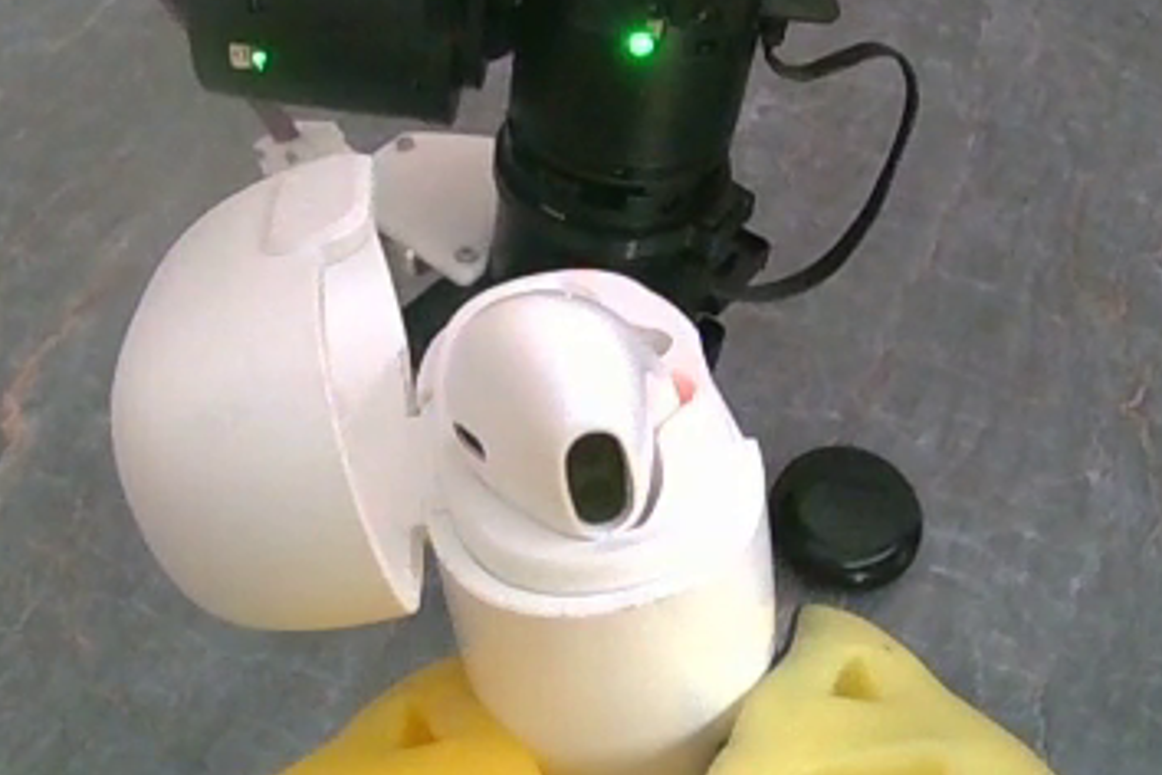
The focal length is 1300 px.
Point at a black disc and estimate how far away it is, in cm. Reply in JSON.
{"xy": [848, 523], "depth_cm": 40.6}
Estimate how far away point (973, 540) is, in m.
0.43
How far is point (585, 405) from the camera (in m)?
0.07
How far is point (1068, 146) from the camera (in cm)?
55.2
